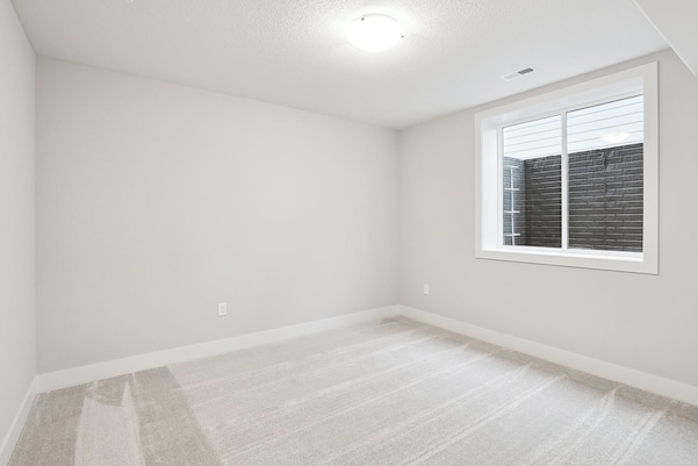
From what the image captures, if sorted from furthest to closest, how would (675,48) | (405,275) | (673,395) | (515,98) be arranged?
(405,275) > (515,98) > (673,395) > (675,48)

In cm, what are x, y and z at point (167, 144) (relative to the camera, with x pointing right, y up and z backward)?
(-159, 77, -313)

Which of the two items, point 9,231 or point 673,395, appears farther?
point 673,395

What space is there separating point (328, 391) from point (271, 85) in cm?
261

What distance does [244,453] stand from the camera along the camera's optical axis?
1919mm

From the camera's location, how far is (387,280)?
4717 mm

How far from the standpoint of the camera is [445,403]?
2.41 m

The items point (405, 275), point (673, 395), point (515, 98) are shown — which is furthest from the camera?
point (405, 275)

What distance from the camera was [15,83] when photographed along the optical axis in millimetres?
2122

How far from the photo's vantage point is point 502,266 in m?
3.57

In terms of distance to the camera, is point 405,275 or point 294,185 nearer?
point 294,185

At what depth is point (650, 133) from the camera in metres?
2.54

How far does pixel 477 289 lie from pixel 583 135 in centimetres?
178

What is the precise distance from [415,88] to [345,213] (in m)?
1.65

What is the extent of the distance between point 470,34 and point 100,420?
3.40 meters

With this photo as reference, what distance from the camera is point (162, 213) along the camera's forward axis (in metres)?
3.12

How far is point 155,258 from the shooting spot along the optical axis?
3.10 metres

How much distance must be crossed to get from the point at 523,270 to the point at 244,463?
9.26 ft

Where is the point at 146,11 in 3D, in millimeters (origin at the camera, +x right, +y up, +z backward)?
(-1181, 1298, -2081)

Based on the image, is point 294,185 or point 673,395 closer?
point 673,395

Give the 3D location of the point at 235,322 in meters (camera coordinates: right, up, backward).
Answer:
(-1.12, -0.88, -3.52)

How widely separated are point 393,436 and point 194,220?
2.43m

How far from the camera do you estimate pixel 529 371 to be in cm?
292
